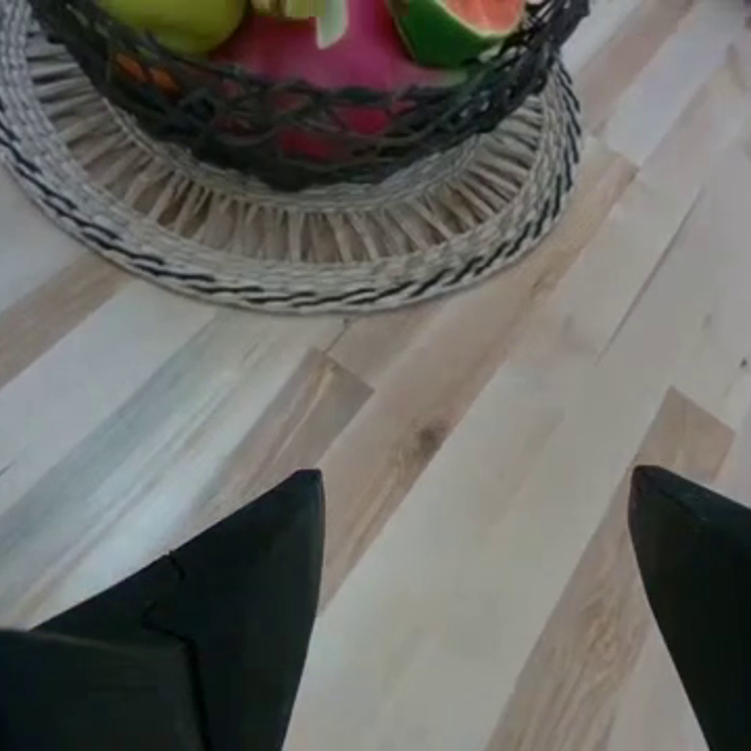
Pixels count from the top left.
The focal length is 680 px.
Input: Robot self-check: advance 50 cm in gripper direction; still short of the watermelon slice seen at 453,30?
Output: no
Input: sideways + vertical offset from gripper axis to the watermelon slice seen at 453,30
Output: right by 0.7 cm, up by 10.3 cm
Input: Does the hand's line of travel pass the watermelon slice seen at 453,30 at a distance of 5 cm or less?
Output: no
